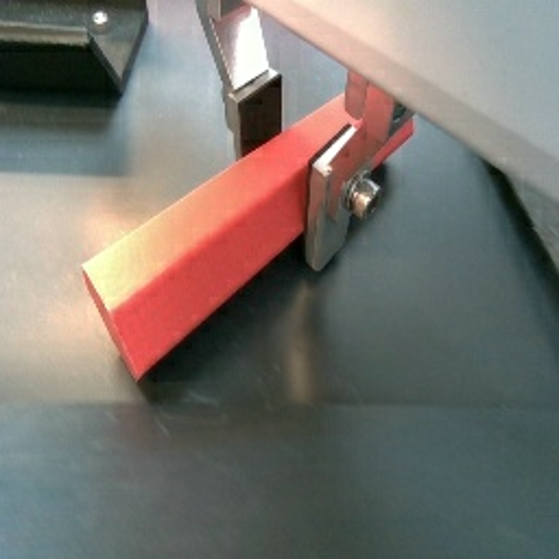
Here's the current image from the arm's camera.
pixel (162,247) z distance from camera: 112 mm
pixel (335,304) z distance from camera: 136 mm
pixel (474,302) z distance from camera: 141 mm
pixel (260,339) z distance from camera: 127 mm
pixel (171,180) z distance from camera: 164 mm
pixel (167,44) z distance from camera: 228 mm
